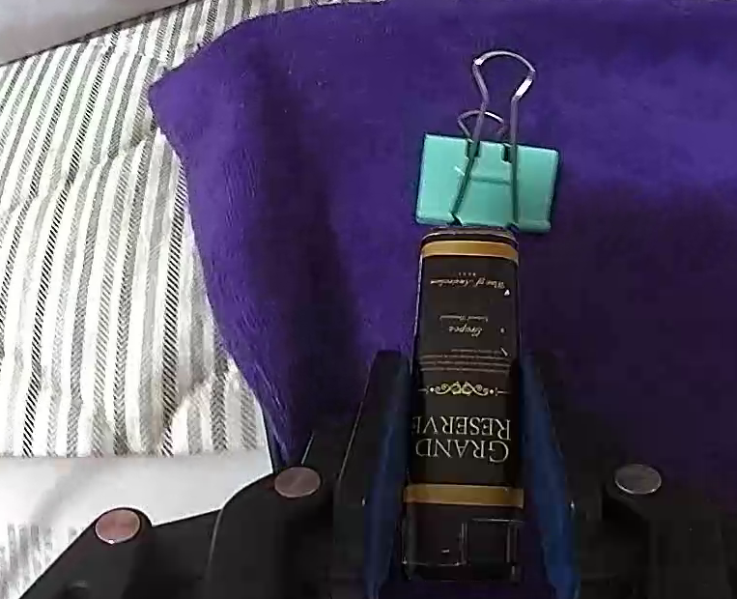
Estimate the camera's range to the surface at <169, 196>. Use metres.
0.196 m.
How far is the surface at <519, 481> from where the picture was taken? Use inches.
4.2 in.
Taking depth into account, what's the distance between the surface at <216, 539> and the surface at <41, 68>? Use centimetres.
24.6 cm.
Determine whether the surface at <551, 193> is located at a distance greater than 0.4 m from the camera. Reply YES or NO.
NO.
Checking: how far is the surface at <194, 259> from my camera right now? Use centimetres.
18.4 cm.
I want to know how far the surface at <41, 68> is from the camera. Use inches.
9.0 in.
